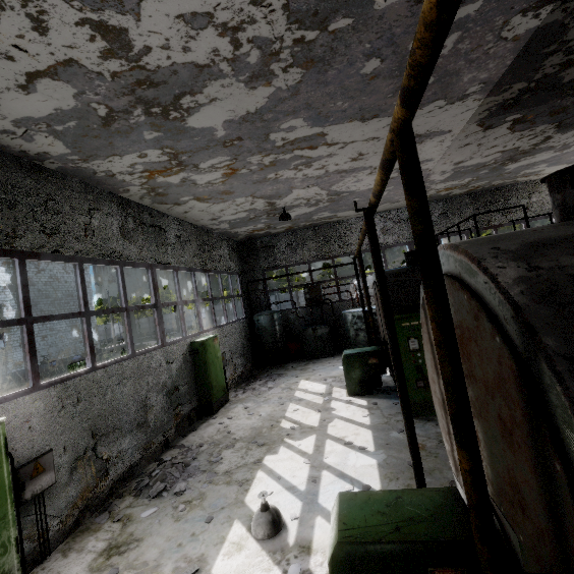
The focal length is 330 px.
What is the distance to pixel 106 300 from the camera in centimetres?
5893

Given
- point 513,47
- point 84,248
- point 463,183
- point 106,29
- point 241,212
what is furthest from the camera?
point 463,183

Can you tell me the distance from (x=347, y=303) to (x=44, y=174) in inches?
556

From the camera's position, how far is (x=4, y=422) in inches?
180

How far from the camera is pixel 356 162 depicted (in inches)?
365

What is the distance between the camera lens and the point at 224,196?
1021 cm

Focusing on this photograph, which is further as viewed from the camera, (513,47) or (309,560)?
(513,47)

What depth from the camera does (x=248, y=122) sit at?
6.13 metres

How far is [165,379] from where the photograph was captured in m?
9.31

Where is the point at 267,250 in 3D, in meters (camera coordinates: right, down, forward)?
(-1.14, -2.07, 18.23)

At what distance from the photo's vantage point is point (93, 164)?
663 centimetres

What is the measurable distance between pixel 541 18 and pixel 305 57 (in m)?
3.56

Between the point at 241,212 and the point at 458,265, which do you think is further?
the point at 241,212

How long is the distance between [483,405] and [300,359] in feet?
49.2

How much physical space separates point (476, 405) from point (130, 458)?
7.58 m

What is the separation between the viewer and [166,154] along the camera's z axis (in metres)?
6.77

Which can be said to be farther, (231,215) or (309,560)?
(231,215)

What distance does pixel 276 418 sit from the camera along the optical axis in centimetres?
968

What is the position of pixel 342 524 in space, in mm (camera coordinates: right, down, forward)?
(514, 2222, 3178)

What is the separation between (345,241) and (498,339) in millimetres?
15683

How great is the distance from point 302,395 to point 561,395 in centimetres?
1032

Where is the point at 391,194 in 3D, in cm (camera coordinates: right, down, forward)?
(441, -394, 1381)

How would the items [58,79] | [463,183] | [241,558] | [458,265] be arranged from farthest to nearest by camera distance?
[463,183], [241,558], [58,79], [458,265]
